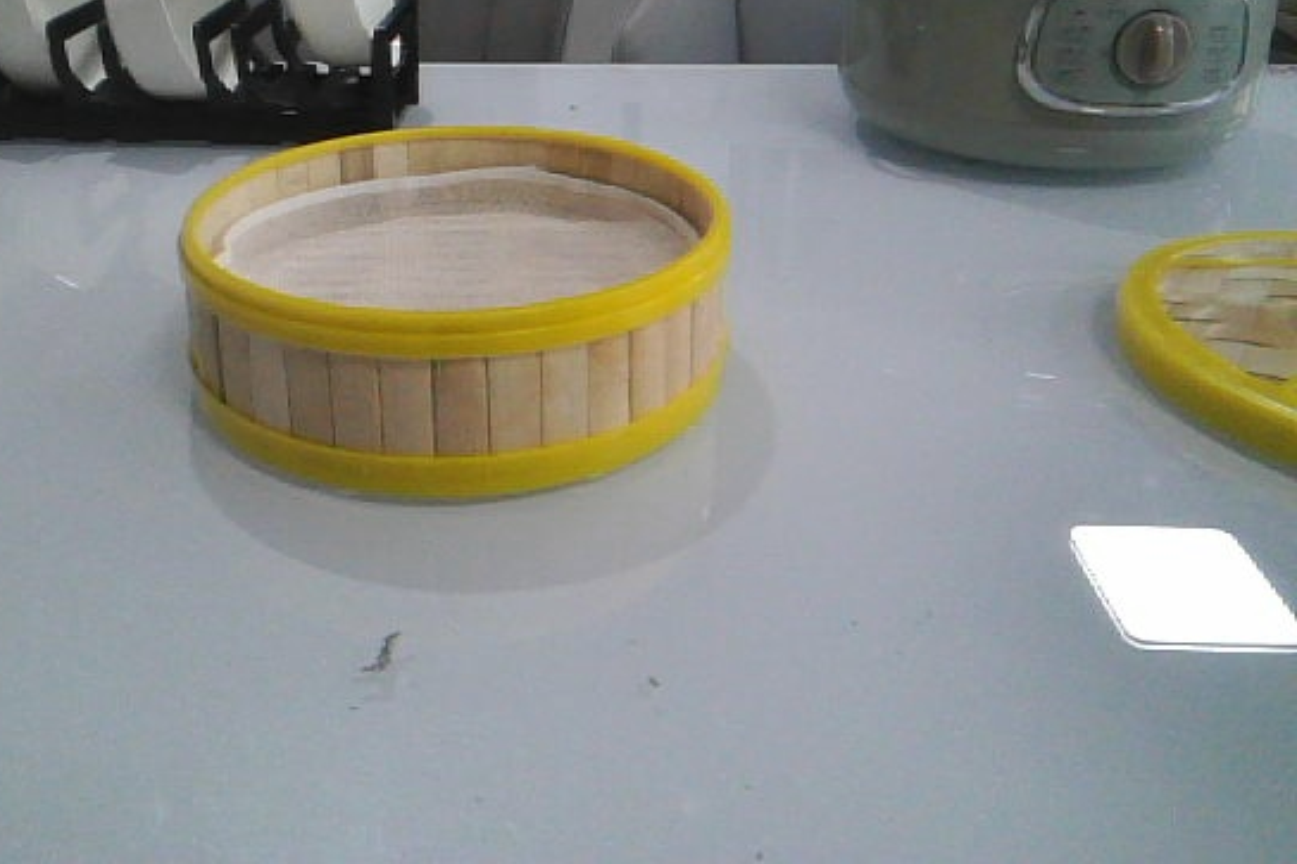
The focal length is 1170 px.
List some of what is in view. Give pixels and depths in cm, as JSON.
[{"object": "yellow woven bamboo steamer lid", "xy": [1212, 320], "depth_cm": 47.1}, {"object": "green electric cooking pot", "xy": [1133, 51], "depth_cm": 62.4}, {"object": "white steamer liner paper", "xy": [448, 239], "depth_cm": 54.6}, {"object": "black dish rack", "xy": [243, 94], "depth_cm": 75.5}]
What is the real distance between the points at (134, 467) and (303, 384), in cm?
8.2
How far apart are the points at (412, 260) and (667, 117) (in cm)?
36.1
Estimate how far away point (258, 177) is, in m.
0.522
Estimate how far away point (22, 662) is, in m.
0.334
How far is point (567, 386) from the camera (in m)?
0.394
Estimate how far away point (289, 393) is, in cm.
40.1
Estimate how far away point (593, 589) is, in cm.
36.5
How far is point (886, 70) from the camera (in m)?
0.708
